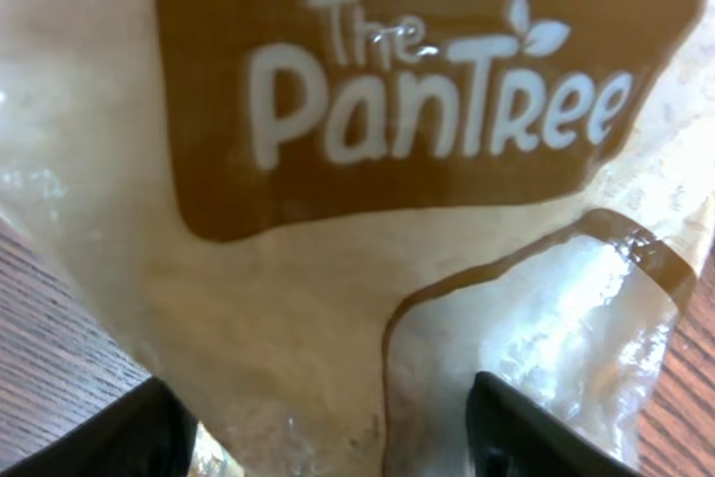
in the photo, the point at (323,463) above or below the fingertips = below
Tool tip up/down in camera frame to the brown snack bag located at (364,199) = up
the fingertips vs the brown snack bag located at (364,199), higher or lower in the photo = lower
